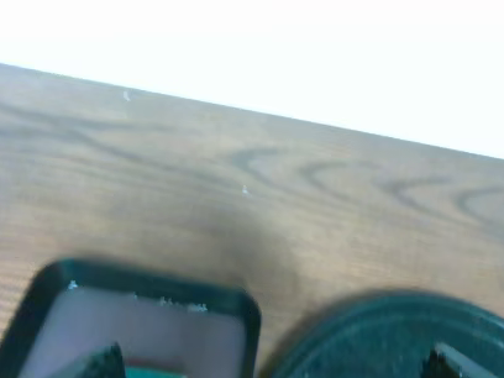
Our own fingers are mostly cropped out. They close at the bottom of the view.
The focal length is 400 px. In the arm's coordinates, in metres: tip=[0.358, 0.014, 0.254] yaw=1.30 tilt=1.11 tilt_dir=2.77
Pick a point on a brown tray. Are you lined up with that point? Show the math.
Brown tray: at (142, 331)
Where the gripper would land if lowered vertically: below the image
Offset right in the image ≈ -0.066 m
Offset up in the image ≈ 0.103 m
Image right, in the arm's axes = (cos(yaw), sin(yaw)) = (cos(1.30), sin(1.30)) = (0.267, 0.964)
Image up, in the arm's axes = (-sin(yaw), cos(yaw)) = (-0.964, 0.267)
Move = offset right * image right + offset up * image up = -0.066 * (0.267, 0.964) + 0.103 * (-0.964, 0.267) = (-0.117, -0.036) m
New position = tip + move = (0.358, 0.014) + (-0.117, -0.036) = (0.241, -0.022) m
Distance to move = sqrt((-0.117)^2 + (-0.036)^2) = 0.122 m
Lined up (within 0.02 m)? 0.122 >= 0.02, so no
